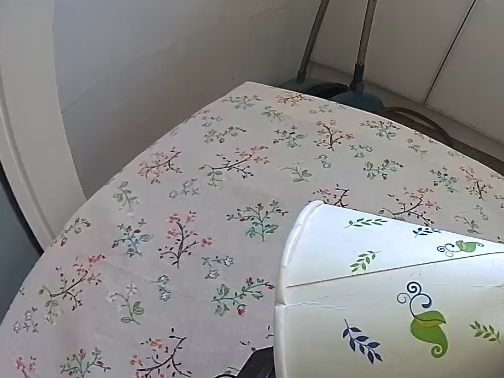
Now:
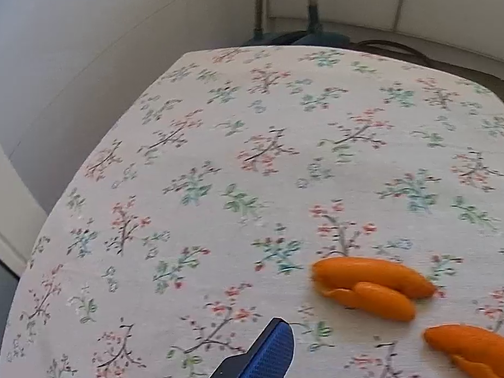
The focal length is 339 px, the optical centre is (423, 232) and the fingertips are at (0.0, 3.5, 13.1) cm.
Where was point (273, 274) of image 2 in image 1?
[332, 319]
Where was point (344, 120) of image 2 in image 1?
[400, 194]
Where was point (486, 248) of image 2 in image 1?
out of view
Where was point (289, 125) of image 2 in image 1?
[353, 188]
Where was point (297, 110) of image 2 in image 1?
[360, 174]
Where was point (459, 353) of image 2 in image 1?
out of view
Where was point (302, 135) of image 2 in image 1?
[364, 200]
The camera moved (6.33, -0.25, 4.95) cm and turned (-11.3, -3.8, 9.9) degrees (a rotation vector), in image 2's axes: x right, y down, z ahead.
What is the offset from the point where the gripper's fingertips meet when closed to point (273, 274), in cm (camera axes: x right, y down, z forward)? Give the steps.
Match in image 1: (332, 319)
Lens distortion: too large to triangulate
Depth ≈ 22.7 cm
Right of the camera ≈ -10.9 cm
Down from the camera ≈ 3.0 cm
From the fingertips = (right, down, depth) - fingertips = (-10.9, 3.0, 22.7) - (0.0, 3.5, 13.1) = (-10.9, -0.5, 9.6) cm
Between the fingers? no
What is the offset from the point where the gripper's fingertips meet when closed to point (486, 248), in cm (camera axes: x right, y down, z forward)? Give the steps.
Match in image 1: out of view, so can't triangulate
Depth ≈ 28.2 cm
Right of the camera = (x - centre x) × depth / focal length = (486 - 423) × 28.2 / 339 = 5.2 cm
Down from the camera = (y - centre y) × depth / focal length = (248 - 232) × 28.2 / 339 = 1.3 cm
From the fingertips = (right, down, depth) - fingertips = (5.2, 1.3, 28.2) - (0.0, 3.5, 13.1) = (5.2, -2.2, 15.1) cm
Between the fingers? no
